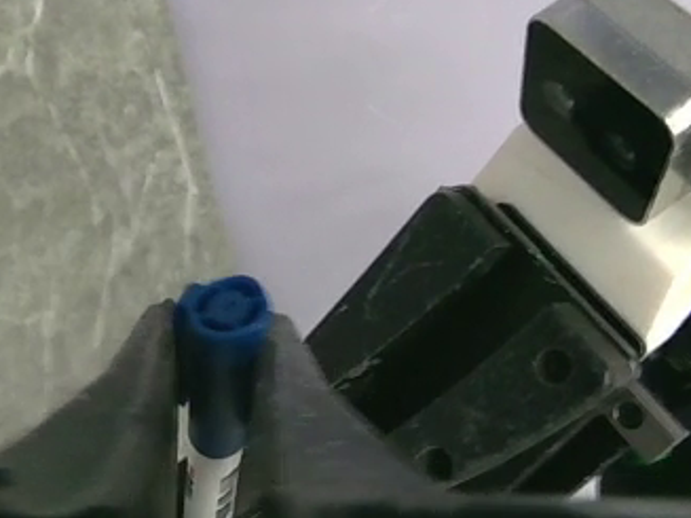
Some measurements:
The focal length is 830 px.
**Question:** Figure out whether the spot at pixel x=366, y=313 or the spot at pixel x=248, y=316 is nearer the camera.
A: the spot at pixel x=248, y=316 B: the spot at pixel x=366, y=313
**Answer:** A: the spot at pixel x=248, y=316

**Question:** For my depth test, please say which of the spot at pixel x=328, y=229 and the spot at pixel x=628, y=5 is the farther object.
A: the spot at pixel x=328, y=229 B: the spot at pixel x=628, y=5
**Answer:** A: the spot at pixel x=328, y=229

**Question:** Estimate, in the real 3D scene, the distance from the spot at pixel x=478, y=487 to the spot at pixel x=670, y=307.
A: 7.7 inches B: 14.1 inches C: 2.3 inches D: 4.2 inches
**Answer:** C: 2.3 inches

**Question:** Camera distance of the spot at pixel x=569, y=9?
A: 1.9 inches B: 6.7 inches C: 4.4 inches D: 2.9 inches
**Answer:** B: 6.7 inches

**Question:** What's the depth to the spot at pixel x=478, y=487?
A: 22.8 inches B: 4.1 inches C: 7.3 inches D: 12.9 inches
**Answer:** C: 7.3 inches

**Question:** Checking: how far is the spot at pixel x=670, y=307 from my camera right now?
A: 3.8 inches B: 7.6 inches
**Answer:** B: 7.6 inches

